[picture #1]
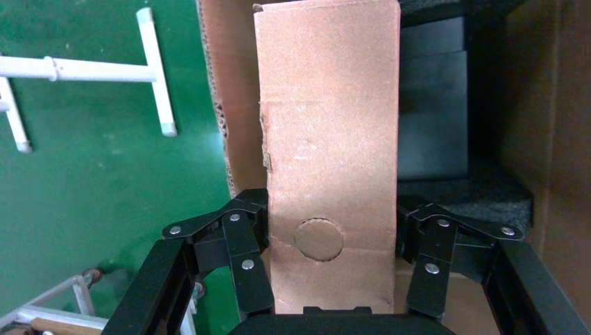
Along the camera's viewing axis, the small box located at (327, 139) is 12 centimeters out.
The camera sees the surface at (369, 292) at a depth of 13 centimeters.
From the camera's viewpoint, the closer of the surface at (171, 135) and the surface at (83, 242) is the surface at (171, 135).
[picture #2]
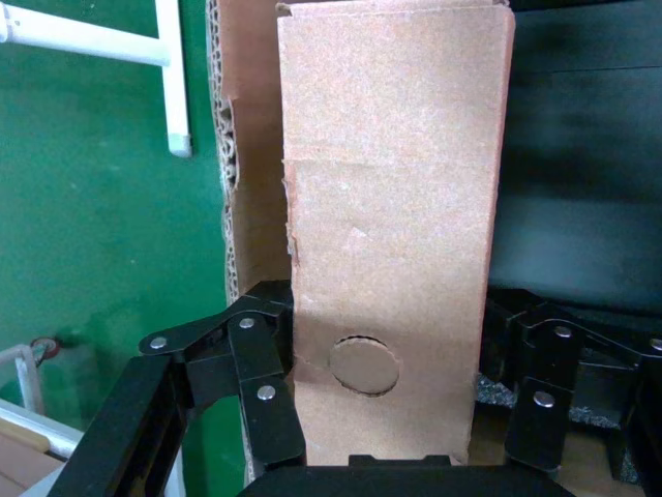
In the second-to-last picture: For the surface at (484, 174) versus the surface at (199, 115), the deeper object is the surface at (199, 115).
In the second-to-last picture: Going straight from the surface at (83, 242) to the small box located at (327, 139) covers 220 centimeters.
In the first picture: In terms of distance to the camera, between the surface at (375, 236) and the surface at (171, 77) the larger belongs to the surface at (171, 77).
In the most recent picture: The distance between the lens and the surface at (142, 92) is 130 centimeters.
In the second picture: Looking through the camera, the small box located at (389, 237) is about 12 centimeters away.
